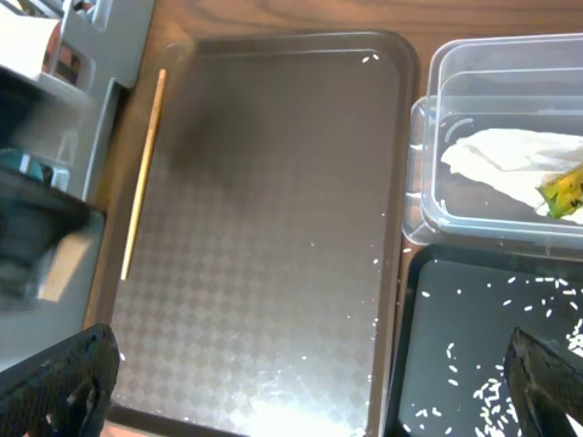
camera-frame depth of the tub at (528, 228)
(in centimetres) 25.8 cm.
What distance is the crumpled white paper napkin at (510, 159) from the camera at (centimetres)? 31.5 cm.
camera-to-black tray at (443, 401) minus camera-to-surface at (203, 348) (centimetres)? -6.7 cm.
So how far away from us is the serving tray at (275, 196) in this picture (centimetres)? 39.3 cm.
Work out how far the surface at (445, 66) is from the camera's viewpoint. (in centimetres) 27.7 cm.
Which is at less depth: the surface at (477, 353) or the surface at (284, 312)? The surface at (477, 353).
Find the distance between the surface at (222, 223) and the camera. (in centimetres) 40.3 cm.
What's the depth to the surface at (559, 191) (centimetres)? 28.7 cm.
